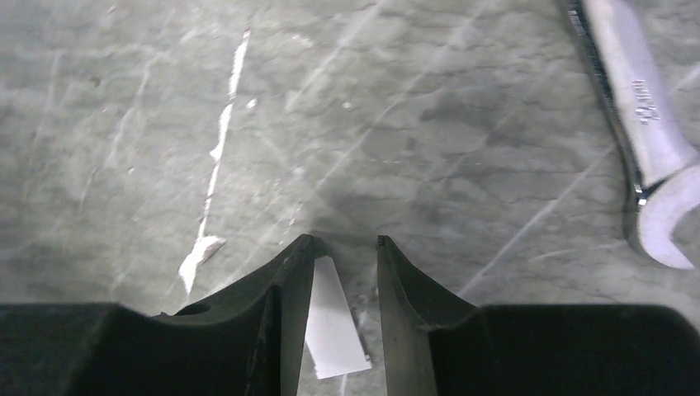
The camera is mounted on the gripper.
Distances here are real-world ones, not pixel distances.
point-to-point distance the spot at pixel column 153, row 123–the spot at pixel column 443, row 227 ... 12.4 cm
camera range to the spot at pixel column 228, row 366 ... 5.4 cm
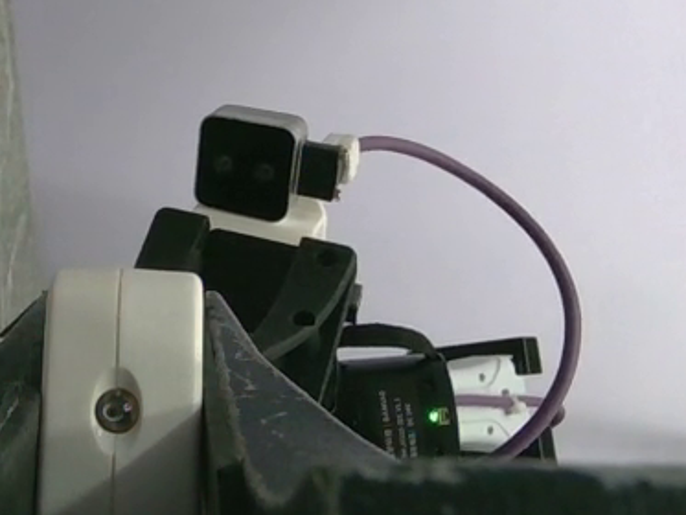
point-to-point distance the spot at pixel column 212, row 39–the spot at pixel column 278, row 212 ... 51.0 cm
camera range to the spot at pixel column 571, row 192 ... 88.7 cm
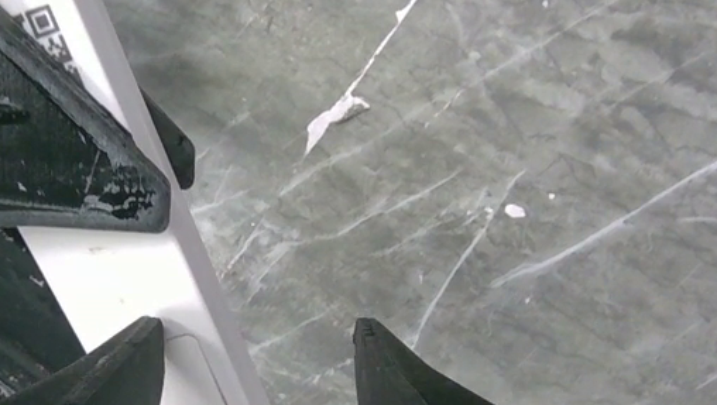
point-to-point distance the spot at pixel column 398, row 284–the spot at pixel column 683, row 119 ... 12.8 cm
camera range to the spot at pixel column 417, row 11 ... 25.8 cm
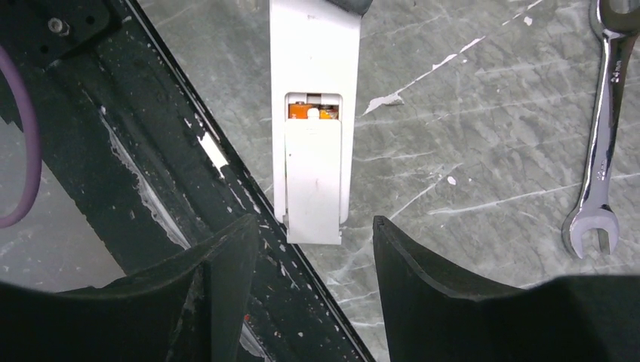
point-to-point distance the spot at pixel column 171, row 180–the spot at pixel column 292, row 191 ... 15.3 cm
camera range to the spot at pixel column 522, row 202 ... 27.1 cm
